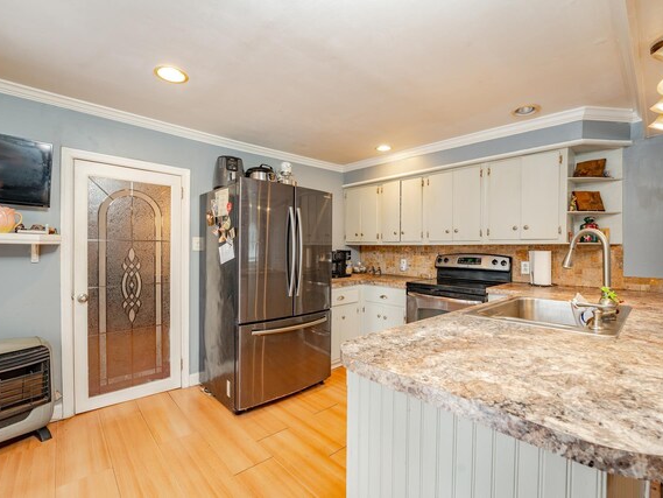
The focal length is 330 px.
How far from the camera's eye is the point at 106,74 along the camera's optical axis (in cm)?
203

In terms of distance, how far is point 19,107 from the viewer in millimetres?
2232

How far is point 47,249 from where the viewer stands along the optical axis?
235cm

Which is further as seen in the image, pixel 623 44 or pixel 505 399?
pixel 623 44

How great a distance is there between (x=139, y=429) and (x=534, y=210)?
336 centimetres

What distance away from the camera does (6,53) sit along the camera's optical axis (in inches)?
72.2

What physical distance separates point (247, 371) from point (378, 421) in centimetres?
176

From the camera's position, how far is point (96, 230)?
2.54 m

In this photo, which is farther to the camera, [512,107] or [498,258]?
[498,258]

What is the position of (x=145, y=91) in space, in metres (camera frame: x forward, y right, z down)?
(2.24, -1.24, -1.05)

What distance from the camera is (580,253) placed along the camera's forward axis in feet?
8.95

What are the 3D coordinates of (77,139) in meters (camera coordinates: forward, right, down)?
(2.44, -1.83, -0.79)

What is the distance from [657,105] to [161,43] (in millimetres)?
2416

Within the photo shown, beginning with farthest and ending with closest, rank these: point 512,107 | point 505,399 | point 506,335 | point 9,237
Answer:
point 512,107 > point 9,237 > point 506,335 > point 505,399

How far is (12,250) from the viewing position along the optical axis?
87.5 inches

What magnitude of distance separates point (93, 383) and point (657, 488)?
3.54 meters

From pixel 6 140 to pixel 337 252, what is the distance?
2934 millimetres

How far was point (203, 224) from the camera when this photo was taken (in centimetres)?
299

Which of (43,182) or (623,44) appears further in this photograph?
(43,182)

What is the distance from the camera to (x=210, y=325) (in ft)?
9.38

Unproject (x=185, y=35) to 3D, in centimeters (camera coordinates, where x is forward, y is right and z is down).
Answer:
(165, -71, -105)

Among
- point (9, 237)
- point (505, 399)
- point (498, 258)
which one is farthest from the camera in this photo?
point (498, 258)

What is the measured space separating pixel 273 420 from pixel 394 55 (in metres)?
2.51
